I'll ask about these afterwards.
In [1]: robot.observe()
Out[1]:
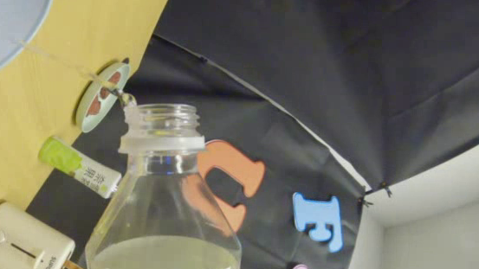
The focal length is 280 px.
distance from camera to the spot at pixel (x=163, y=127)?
The spot at pixel (x=163, y=127) sits 10.2 cm from the camera.
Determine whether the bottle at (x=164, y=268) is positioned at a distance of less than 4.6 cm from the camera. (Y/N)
N
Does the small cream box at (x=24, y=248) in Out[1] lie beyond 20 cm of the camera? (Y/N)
Y
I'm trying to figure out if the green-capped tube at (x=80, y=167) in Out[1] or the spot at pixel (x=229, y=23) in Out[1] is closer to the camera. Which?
The nearer to the camera, of the green-capped tube at (x=80, y=167) in Out[1] and the spot at pixel (x=229, y=23) in Out[1], is the green-capped tube at (x=80, y=167) in Out[1].
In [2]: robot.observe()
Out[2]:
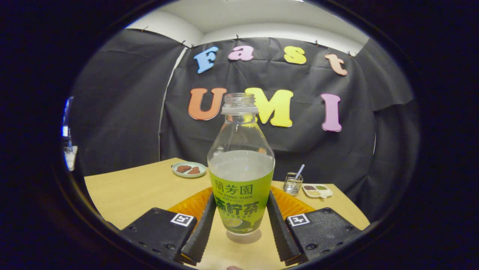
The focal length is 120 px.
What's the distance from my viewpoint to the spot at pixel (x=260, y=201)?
The spot at pixel (x=260, y=201) appears at a camera distance of 10.4 cm.
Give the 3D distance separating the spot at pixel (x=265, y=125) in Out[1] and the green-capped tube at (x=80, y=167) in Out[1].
A straight line from the spot at pixel (x=265, y=125) in Out[1] to the green-capped tube at (x=80, y=167) in Out[1] would be 81.2 cm long.
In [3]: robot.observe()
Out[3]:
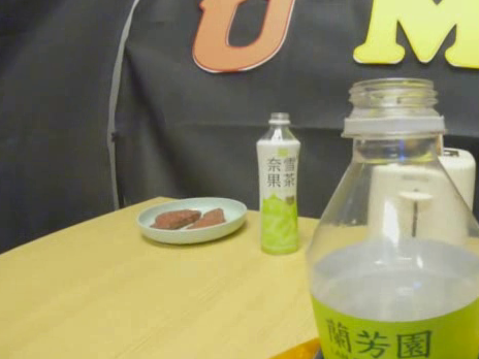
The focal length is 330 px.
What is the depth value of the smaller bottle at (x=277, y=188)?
The distance between the lens and the smaller bottle at (x=277, y=188) is 46.8 cm.
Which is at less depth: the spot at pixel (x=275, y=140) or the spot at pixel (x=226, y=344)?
In the depth comparison of the spot at pixel (x=275, y=140) and the spot at pixel (x=226, y=344), the closer one is the spot at pixel (x=226, y=344).
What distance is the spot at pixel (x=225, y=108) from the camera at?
The depth of the spot at pixel (x=225, y=108) is 81.4 cm.
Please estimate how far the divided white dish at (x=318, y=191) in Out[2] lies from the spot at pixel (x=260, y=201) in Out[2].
The spot at pixel (x=260, y=201) in Out[2] lies at a distance from the divided white dish at (x=318, y=191) in Out[2] of about 54.2 cm.
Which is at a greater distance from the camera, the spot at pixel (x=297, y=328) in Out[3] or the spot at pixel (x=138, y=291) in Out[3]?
Ranking the spot at pixel (x=297, y=328) in Out[3] and the spot at pixel (x=138, y=291) in Out[3] by depth, the farther comes out as the spot at pixel (x=138, y=291) in Out[3].
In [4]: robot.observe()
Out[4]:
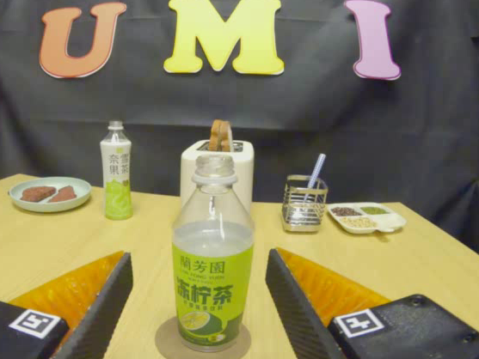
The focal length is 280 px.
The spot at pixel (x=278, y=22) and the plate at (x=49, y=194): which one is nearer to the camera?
Checking the spot at pixel (x=278, y=22) against the plate at (x=49, y=194), the one with less depth is the plate at (x=49, y=194).
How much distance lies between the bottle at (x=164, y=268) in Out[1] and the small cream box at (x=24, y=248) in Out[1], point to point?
The 3D distance between the bottle at (x=164, y=268) in Out[1] and the small cream box at (x=24, y=248) in Out[1] comes to 43.3 cm.
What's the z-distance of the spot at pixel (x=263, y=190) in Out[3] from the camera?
The range from the camera to the spot at pixel (x=263, y=190) in Out[3] is 48.0 cm.
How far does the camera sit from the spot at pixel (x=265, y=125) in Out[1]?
The estimated depth of the spot at pixel (x=265, y=125) in Out[1] from the camera is 116.3 cm.
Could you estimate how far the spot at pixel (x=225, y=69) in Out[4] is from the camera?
The camera's distance to the spot at pixel (x=225, y=69) in Out[4] comes out to 70.5 cm.
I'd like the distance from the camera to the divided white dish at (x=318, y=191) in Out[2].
The distance between the lens and the divided white dish at (x=318, y=191) in Out[2] is 44.8 cm.
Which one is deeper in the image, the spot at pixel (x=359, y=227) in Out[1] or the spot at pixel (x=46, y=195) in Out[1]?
Given the spot at pixel (x=46, y=195) in Out[1] and the spot at pixel (x=359, y=227) in Out[1], the farther one from the lens is the spot at pixel (x=359, y=227) in Out[1].
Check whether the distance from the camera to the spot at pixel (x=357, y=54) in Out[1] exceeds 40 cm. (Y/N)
Y
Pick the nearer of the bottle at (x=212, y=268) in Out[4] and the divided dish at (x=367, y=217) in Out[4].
Of the bottle at (x=212, y=268) in Out[4] and the divided dish at (x=367, y=217) in Out[4], the shallower in depth is the bottle.
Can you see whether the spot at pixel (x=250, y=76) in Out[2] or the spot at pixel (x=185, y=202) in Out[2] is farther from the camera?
Seen from the camera, of the spot at pixel (x=250, y=76) in Out[2] and the spot at pixel (x=185, y=202) in Out[2] the further one is the spot at pixel (x=250, y=76) in Out[2].
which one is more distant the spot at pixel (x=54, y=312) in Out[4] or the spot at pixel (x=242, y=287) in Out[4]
Of the spot at pixel (x=54, y=312) in Out[4] and the spot at pixel (x=242, y=287) in Out[4], the one sitting further away is the spot at pixel (x=242, y=287) in Out[4].
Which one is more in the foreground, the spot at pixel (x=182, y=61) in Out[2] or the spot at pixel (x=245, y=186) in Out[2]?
In the depth comparison of the spot at pixel (x=182, y=61) in Out[2] and the spot at pixel (x=245, y=186) in Out[2], the closer one is the spot at pixel (x=245, y=186) in Out[2].
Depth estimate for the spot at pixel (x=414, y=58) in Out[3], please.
The z-distance from the camera to the spot at pixel (x=414, y=58) in Out[3] is 57.7 cm.
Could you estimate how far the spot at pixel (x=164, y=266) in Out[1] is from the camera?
The camera depth at the spot at pixel (x=164, y=266) in Out[1] is 7.8 cm.
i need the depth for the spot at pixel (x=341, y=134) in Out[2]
Looking through the camera, the spot at pixel (x=341, y=134) in Out[2] is about 61.4 cm away.
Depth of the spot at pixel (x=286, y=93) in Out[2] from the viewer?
The camera sees the spot at pixel (x=286, y=93) in Out[2] at a depth of 74.7 cm.
